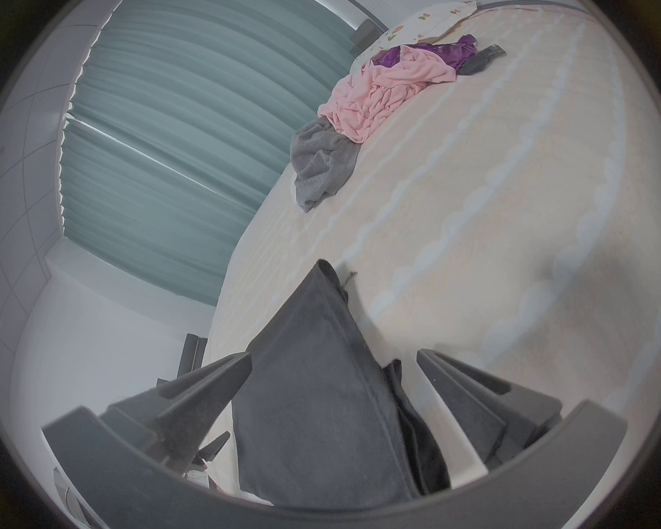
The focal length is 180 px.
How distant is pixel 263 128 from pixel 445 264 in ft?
5.07

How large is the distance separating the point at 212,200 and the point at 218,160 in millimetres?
367

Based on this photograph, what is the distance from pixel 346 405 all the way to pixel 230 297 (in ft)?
2.37

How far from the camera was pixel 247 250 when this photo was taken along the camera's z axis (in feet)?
2.62

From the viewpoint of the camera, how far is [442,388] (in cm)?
6.3

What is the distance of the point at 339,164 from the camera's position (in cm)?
28.7

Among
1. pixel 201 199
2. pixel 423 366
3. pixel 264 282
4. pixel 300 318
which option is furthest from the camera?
pixel 201 199

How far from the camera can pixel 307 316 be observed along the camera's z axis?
0.18m

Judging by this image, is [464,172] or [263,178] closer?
[464,172]

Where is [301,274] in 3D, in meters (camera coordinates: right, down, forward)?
(-0.044, 0.015, 0.276)

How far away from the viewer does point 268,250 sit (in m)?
0.50

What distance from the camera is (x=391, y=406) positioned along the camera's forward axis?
9.3 cm

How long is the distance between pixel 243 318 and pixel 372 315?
1.308ft

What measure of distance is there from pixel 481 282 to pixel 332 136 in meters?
0.33

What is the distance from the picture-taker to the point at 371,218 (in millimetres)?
200

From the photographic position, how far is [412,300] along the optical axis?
4.94 inches

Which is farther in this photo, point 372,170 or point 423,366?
point 372,170

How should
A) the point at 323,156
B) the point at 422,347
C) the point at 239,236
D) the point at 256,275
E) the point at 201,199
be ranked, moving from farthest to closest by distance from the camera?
the point at 239,236 → the point at 201,199 → the point at 256,275 → the point at 323,156 → the point at 422,347

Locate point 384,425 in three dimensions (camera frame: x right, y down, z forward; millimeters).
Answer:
(34, 101, 89)

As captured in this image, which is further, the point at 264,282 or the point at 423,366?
the point at 264,282

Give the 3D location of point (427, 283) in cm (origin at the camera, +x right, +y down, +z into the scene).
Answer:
(7.0, 1.3, 12.1)

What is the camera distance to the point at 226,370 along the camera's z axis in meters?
0.07

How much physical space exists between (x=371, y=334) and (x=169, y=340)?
2922 mm
